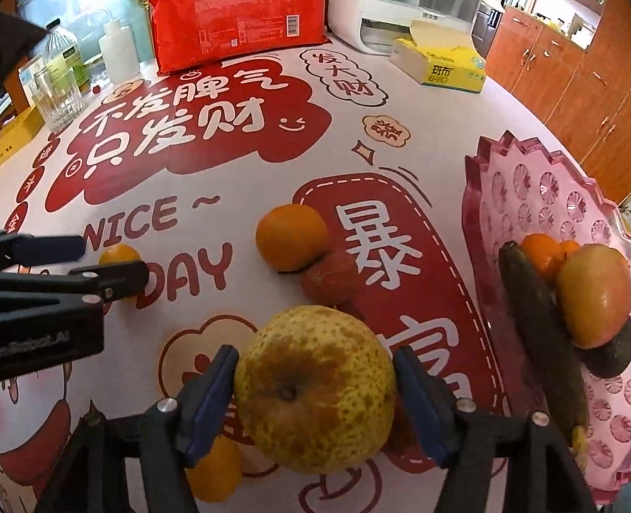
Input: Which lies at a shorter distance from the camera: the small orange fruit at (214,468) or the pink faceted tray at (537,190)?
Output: the small orange fruit
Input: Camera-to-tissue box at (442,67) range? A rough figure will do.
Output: 0.30 m
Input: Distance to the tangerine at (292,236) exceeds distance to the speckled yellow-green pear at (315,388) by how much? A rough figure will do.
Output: 0.06 m
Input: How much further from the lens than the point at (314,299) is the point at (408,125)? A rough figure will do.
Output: 0.12 m
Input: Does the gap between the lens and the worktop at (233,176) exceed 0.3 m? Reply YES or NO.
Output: NO
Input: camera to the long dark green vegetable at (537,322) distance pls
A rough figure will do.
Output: 0.13 m
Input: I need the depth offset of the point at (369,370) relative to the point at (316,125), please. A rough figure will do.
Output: -0.16 m
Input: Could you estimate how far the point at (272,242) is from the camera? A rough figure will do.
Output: 0.14 m
